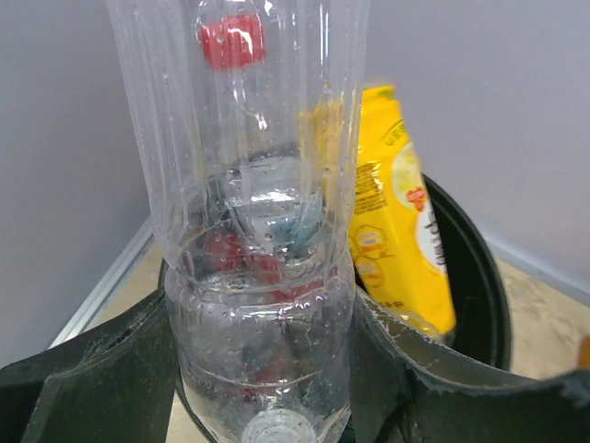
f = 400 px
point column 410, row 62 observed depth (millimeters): 452
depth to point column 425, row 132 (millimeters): 520
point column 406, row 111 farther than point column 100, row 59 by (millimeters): 187
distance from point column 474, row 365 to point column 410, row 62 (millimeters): 440
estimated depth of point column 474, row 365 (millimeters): 75
